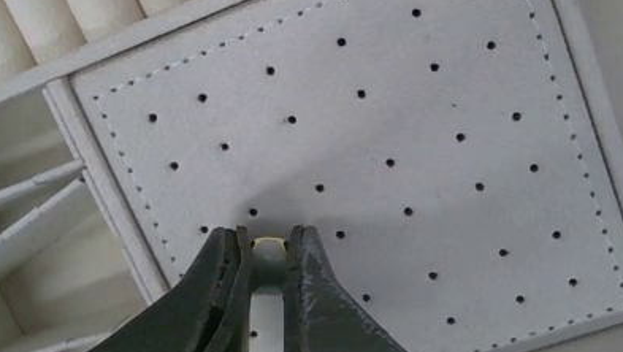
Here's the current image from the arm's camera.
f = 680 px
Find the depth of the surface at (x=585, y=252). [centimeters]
Roughly 15 centimeters.
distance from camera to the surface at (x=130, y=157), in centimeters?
15 centimeters from the camera.
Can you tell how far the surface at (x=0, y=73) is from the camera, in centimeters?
Around 15 centimeters.
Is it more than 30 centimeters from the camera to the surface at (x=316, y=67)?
Nope.
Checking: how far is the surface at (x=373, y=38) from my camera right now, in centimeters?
14 centimeters, roughly.
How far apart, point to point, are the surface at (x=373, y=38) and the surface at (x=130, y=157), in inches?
Best guess: 2 inches.
